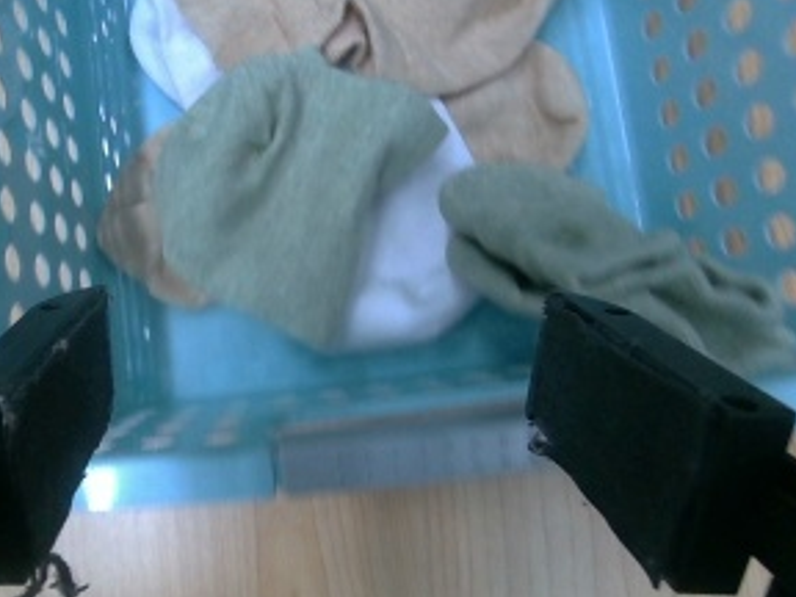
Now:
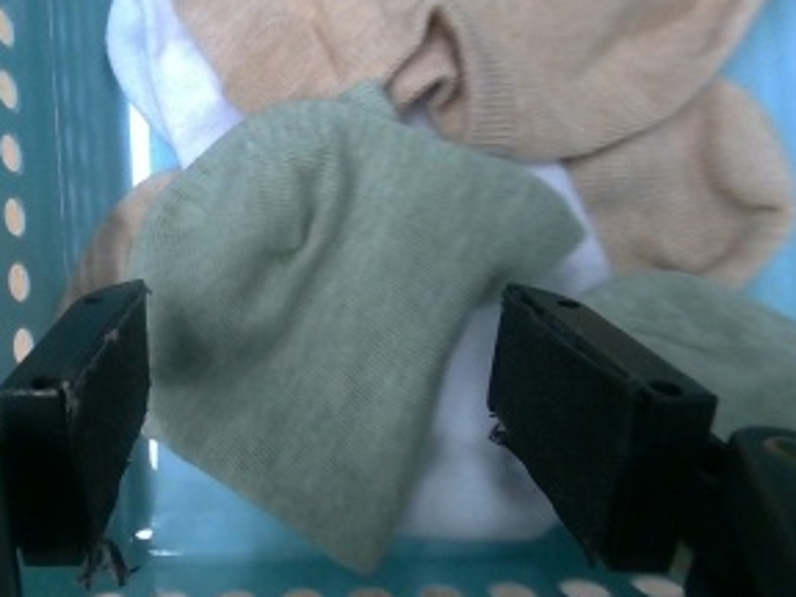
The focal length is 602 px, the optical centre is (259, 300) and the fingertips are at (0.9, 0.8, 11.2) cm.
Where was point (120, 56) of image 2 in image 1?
[140, 44]
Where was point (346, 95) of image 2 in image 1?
[295, 53]
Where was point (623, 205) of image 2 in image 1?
[485, 127]
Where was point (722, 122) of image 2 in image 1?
[544, 71]
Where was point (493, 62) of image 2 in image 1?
[389, 32]
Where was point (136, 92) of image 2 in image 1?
[152, 67]
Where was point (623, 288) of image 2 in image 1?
[484, 172]
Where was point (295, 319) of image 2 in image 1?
[268, 189]
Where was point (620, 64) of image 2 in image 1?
[477, 37]
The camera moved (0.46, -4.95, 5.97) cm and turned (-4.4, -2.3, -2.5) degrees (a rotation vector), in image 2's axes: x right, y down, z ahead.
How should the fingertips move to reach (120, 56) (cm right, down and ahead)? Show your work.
In image 1: (140, 44)
Lens distortion: small
Corrected for the turn = (140, 44) rotated by (4.4, 2.3, 2.5) degrees = (174, -15)
Shift in y = -15 − 56 = -71 px
Pixels from centre = -15 − 300 = -315 px
Depth = (focal length × move down − pixels from centre × move ahead) ÷ shift = (602 × (-4.95) − (-315) × 5.97) ÷ (-71) = (-2979.9 − (-1880.55)) ÷ (-71) = -1099.35 ÷ (-71) = 15.5 cm
Right of the camera = (x − centre x) × depth ÷ focal length = (120 − 259) × 15.5 ÷ 602 = -3.6 cm
Down from the camera = (y − centre y) × depth ÷ focal length = (56 − 300) × 15.5 ÷ 602 = -6.3 cm
Offset = (right, down, depth) − fingertips = (-3.6, -6.3, 15.5) − (0.9, 0.8, 11.2) = (-4.5, -7.1, 4.3) cm
Between the fingers? no
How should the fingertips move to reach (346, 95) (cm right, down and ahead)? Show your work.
In image 1: (295, 53)
Lens distortion: small
Corrected for the turn = (295, 53) rotated by (4.4, 2.3, 2.5) degrees = (333, -1)
Shift in y = -1 − 95 = -96 px
Pixels from centre = -1 − 300 = -301 px
Depth = (focal length × move down − pixels from centre × move ahead) ÷ shift = (602 × (-4.95) − (-301) × 5.97) ÷ (-96) = (-2979.9 − (-1796.97)) ÷ (-96) = -1182.93 ÷ (-96) = 12.3 cm
Right of the camera = (x − centre x) × depth ÷ focal length = (346 − 259) × 12.3 ÷ 602 = 1.8 cm
Down from the camera = (y − centre y) × depth ÷ focal length = (95 − 300) × 12.3 ÷ 602 = -4.2 cm
Offset = (right, down, depth) − fingertips = (1.8, -4.2, 12.3) − (0.9, 0.8, 11.2) = (0.9, -5.0, 1.1) cm
Between the fingers? no
